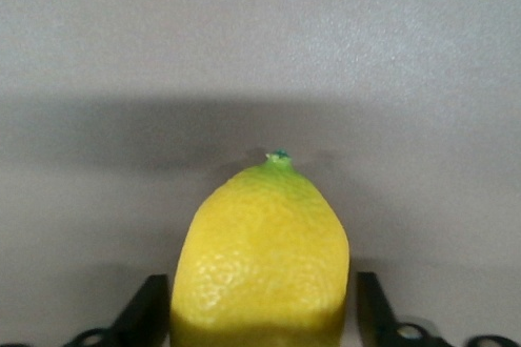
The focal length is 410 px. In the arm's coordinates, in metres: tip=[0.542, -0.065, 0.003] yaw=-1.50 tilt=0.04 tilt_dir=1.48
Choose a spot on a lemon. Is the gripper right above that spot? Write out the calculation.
Lemon: pixel (258, 305)
Going straight down, the gripper lands at: (262, 286)
Gap right in the image ≈ 0.004 m
Gap up in the image ≈ 0.020 m, after correcting for the viewing angle (in raw pixels, the point is below the landing spot)
Image right, in the arm's axes = (cos(yaw), sin(yaw)) = (cos(-1.50), sin(-1.50)) = (0.071, -0.997)
Image up, in the arm's axes = (-sin(yaw), cos(yaw)) = (0.997, 0.071)
Move = gap right × image right + gap up × image up = 0.004 × (0.071, -0.997) + 0.020 × (0.997, 0.071) = (0.020, -0.003) m
Goal = tip + move = (0.542, -0.065) + (0.020, -0.003) = (0.562, -0.068) m
Distance to move = √(0.020² + (-0.003)²) = 0.02022 m
Lined up (within 0.02 m)? 0.02022 ≥ 0.02, so no
